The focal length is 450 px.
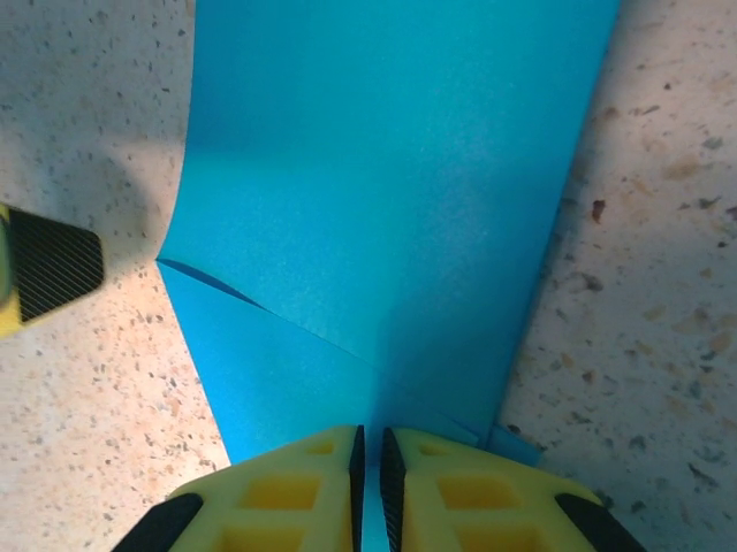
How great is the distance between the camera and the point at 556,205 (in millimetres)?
74

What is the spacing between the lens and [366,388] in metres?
0.094

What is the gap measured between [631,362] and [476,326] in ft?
0.083

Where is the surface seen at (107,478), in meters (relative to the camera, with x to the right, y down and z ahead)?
(-0.088, 0.067, 0.150)

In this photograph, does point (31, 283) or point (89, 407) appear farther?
point (89, 407)

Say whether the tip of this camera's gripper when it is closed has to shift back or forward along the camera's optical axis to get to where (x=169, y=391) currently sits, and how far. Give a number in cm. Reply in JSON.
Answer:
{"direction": "forward", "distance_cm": 3.7}

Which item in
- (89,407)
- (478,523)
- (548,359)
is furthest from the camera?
(89,407)

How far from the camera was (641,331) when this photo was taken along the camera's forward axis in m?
0.070

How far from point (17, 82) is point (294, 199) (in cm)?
13.8

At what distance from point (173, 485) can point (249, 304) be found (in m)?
0.067

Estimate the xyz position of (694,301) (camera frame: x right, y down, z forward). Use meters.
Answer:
(0.048, 0.003, 0.066)

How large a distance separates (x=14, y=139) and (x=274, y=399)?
148 mm

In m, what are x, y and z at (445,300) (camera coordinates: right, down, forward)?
(0.014, 0.004, 0.084)

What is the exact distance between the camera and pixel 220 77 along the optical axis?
0.357ft

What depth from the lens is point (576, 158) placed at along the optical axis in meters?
0.073

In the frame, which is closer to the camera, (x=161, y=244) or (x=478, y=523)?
(x=478, y=523)

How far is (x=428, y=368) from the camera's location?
0.087m

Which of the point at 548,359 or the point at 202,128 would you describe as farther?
the point at 202,128

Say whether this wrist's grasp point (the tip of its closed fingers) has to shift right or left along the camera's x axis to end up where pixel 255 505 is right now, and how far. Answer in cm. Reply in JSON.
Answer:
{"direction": "left", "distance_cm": 1.9}

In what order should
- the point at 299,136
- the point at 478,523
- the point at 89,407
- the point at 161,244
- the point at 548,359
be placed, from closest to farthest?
the point at 478,523
the point at 548,359
the point at 299,136
the point at 161,244
the point at 89,407

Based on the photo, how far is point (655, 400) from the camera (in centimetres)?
7.0

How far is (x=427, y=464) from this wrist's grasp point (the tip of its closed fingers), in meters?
0.024

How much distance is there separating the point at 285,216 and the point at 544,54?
0.197ft

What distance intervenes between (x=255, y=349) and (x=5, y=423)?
154 millimetres

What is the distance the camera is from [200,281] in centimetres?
11.7

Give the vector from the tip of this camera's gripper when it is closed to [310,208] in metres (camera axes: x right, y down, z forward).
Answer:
(-0.014, -0.050, 0.005)

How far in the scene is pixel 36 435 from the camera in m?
0.174
